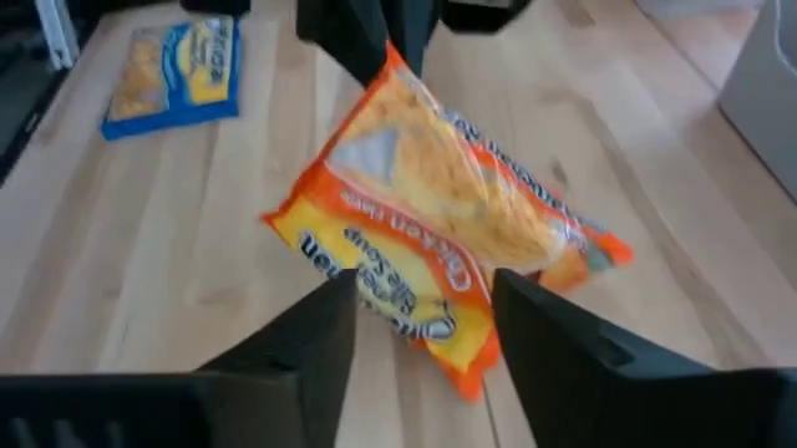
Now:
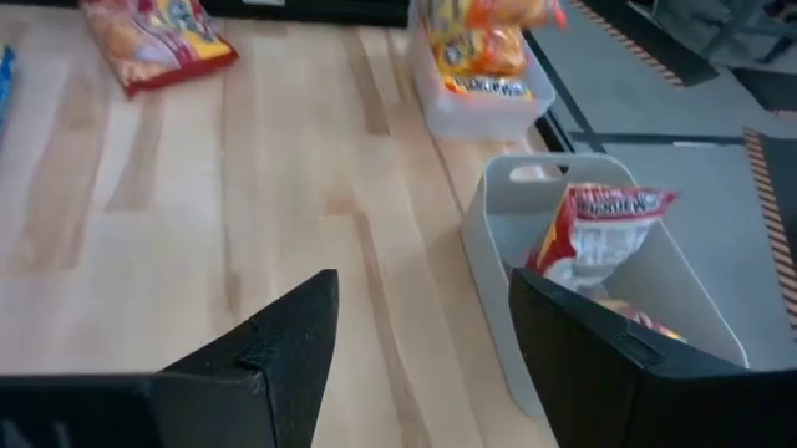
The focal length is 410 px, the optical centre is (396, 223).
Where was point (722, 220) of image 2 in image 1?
out of view
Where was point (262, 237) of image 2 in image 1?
[482, 135]
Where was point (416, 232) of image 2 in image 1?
[658, 113]
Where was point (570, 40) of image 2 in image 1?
out of view
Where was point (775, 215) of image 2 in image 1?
out of view
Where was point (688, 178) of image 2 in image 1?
out of view
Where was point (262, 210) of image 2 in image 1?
[476, 112]
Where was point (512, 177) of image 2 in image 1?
out of view
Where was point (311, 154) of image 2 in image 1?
[514, 58]
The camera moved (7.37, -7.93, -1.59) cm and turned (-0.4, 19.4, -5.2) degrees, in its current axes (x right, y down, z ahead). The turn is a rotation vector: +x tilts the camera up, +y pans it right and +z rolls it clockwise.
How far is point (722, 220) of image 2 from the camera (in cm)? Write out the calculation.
In image 1: out of view, so can't triangulate
Depth: about 181.8 cm
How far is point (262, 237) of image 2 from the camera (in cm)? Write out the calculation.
In image 1: (482, 135)
Lens distortion: small
With the camera's turn undone = (482, 135) rotated by (0.4, -19.4, 5.2) degrees = (350, 135)
Disparity in y = 135 - 237 = -102 px
Pixels from centre = 135 - 223 = -88 px
Depth = (focal length * move down - pixels from centre * move ahead) / disparity = (410 * (-7.93) - (-88) * (-1.59)) / (-102) = (-3251.3 - 139.92) / (-102) = -3391.22 / (-102) = 33.2 cm
